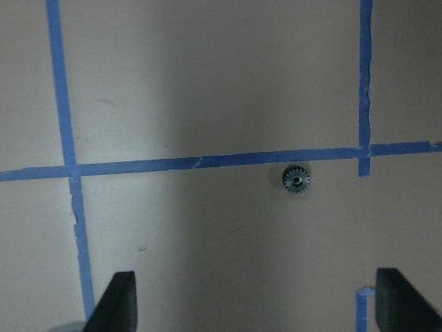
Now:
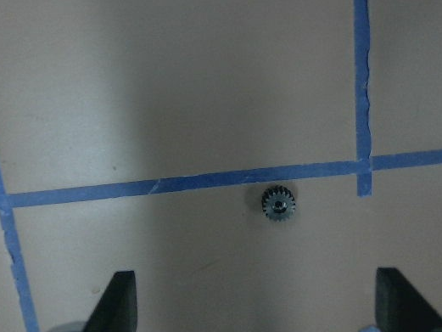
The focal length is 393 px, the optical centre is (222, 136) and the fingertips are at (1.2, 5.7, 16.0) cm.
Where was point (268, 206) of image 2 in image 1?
[288, 180]
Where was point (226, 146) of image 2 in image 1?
[256, 131]
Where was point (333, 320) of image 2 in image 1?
[336, 280]
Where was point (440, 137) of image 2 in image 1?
[425, 132]
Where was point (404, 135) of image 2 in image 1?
[396, 129]
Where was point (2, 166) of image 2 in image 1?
[76, 141]
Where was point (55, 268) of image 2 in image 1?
[110, 229]
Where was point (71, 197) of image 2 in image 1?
[129, 169]
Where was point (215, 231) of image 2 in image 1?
[244, 201]
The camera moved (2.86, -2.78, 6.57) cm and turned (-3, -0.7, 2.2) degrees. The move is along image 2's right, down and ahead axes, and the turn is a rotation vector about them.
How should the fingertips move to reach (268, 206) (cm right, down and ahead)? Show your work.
Match in image 1: (288, 180)
Lens distortion: small
Corrected for the turn = (288, 180) rotated by (3, 0.7, -2.2) degrees = (294, 157)
Shift in y = 157 - 206 = -49 px
Pixels from centre = 157 - 136 = 21 px
Depth = (focal length * move down - pixels from centre * move ahead) / shift = (393 * (-2.78) - 21 * 6.57) / (-49) = (-1092.54 - 137.97) / (-49) = -1230.51 / (-49) = 25.1 cm
Right of the camera = (x - centre x) * depth / focal length = (268 - 222) * 25.1 / 393 = 2.9 cm
Down from the camera = (y - centre y) * depth / focal length = (206 - 136) * 25.1 / 393 = 4.5 cm
From the fingertips = (right, down, depth) - fingertips = (2.9, 4.5, 25.1) - (1.2, 5.7, 16.0) = (1.7, -1.2, 9.1) cm
Is that point where the fingertips would close? no
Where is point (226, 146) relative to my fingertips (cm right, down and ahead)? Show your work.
Match in image 1: (256, 131)
Lens distortion: small
Corrected for the turn = (256, 131) rotated by (3, 0.7, -2.2) degrees = (260, 109)
Shift in y = 109 - 146 = -37 px
Pixels from centre = 109 - 136 = -27 px
Depth = (focal length * move down - pixels from centre * move ahead) / shift = (393 * (-2.78) - (-27) * 6.57) / (-37) = (-1092.54 - (-177.39)) / (-37) = -915.15 / (-37) = 24.7 cm
Right of the camera = (x - centre x) * depth / focal length = (226 - 222) * 24.7 / 393 = 0.3 cm
Down from the camera = (y - centre y) * depth / focal length = (146 - 136) * 24.7 / 393 = 0.6 cm
From the fingertips = (right, down, depth) - fingertips = (0.3, 0.6, 24.7) - (1.2, 5.7, 16.0) = (-0.9, -5.1, 8.7) cm
Is that point where the fingertips would close? no
